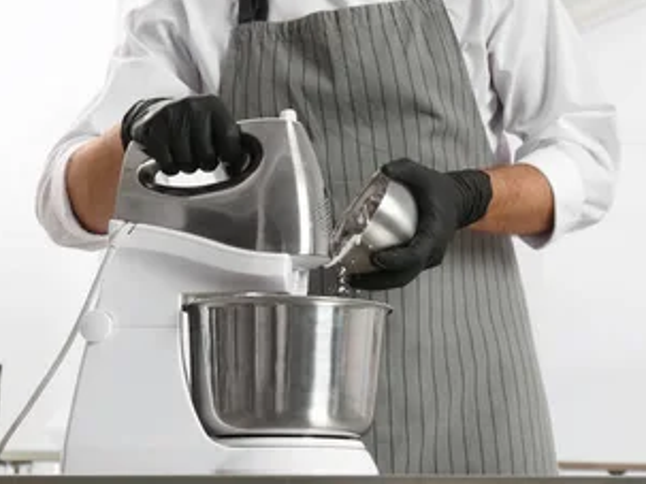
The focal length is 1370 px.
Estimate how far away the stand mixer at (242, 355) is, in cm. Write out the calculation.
Opposite edges: (242, 121), (240, 475)
Actual size ≈ 21.5 cm
Size in the image = √((242 − 240)² + (475 − 121)²) = 354 px
Distance = focal length × actual size / size in the image = 1370 × 21.5 / 354 = 83.2 cm
